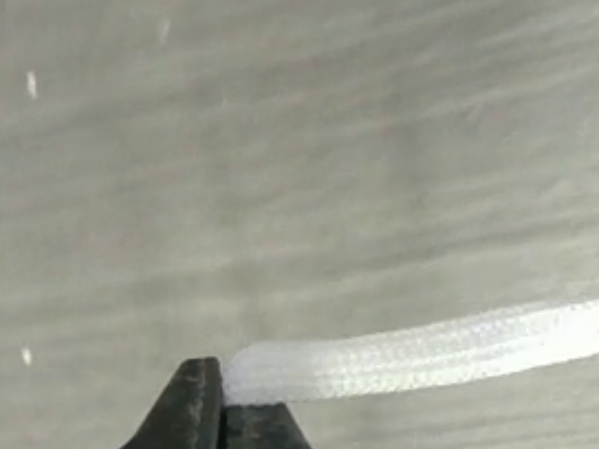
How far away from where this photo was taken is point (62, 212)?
9.56 inches

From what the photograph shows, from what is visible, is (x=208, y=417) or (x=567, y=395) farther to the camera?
(x=567, y=395)

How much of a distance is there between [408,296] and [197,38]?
3.16 inches

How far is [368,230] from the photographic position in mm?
232

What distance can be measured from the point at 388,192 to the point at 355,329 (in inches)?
1.40

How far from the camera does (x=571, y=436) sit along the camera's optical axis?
236 mm

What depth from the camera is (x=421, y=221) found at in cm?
22.9

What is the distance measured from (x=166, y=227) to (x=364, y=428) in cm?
7.2

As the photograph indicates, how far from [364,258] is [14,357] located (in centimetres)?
10.0

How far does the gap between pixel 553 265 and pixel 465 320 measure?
2.4cm

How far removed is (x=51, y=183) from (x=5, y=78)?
0.094 feet

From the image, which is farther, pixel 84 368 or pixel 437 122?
pixel 84 368

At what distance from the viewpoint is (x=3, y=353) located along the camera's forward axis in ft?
0.837

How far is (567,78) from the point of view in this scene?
0.217m

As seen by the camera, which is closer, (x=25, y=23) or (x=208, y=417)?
(x=208, y=417)

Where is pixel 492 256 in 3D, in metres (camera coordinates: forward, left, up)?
(0.229, -0.045, -0.008)

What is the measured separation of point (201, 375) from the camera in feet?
0.448

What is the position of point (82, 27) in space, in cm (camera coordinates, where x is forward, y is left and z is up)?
(23.1, 5.3, 4.8)

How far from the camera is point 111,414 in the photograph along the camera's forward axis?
254 mm

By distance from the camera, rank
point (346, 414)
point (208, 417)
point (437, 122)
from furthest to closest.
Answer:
1. point (346, 414)
2. point (437, 122)
3. point (208, 417)

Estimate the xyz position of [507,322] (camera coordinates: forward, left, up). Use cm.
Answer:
(23.1, -4.9, -2.4)

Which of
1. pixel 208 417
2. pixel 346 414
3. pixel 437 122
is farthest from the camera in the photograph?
pixel 346 414

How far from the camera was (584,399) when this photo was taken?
0.233 meters
